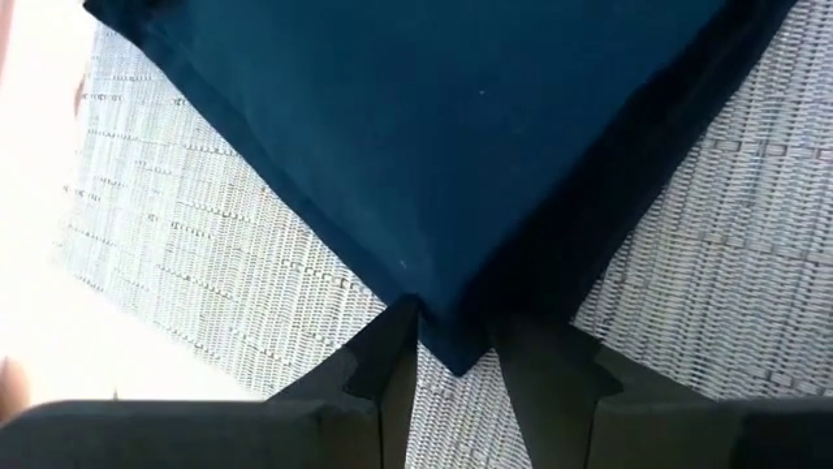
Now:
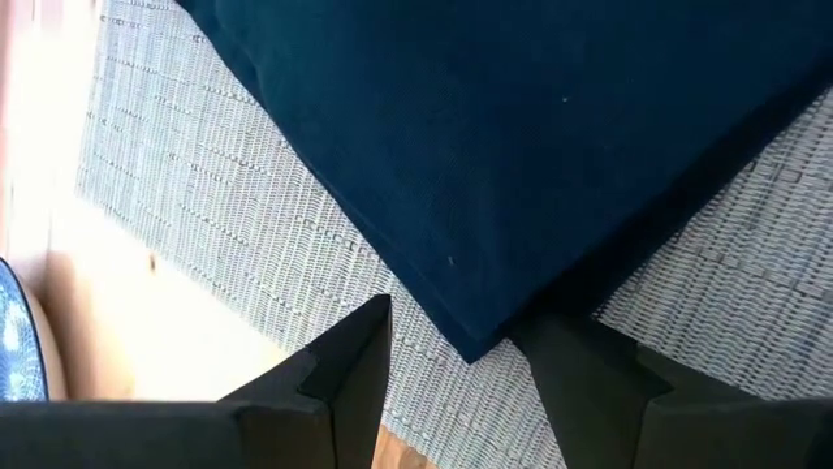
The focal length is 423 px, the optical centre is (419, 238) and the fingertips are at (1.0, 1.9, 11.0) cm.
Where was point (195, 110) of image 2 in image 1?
[176, 168]
